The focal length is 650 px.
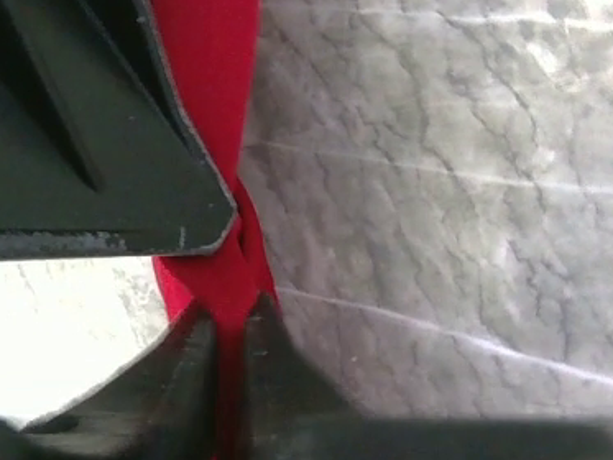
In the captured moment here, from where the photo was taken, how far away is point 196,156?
0.394ft

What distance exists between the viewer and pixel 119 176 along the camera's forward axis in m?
0.103

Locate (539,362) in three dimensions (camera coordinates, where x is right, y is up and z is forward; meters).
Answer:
(0.054, -0.031, 0.155)

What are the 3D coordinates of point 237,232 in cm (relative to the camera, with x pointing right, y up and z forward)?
(-1.6, -0.1, 14.5)

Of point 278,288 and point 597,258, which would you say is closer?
point 597,258

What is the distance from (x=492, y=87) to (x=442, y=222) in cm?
3.3

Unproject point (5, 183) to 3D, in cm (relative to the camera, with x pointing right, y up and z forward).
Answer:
(-4.1, 0.6, 8.4)

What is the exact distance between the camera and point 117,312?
21.5cm

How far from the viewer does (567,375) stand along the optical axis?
152 mm

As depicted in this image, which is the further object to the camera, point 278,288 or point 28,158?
point 278,288

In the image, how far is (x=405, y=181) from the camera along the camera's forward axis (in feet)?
0.520

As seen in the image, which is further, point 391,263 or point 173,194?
point 391,263

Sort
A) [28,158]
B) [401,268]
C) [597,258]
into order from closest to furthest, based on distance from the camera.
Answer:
1. [28,158]
2. [597,258]
3. [401,268]

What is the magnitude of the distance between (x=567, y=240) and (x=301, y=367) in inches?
3.03

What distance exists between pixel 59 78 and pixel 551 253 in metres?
0.109

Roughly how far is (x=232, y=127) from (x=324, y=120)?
27 mm

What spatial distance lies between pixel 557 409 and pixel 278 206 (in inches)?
3.34

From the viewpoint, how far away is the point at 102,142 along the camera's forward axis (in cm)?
10.0

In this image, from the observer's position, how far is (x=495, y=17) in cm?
14.1

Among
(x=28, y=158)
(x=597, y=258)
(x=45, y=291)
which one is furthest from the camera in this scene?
(x=45, y=291)

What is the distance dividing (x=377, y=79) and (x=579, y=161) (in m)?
0.048

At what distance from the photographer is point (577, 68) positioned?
0.447 ft

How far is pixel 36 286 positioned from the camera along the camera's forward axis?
0.231 metres
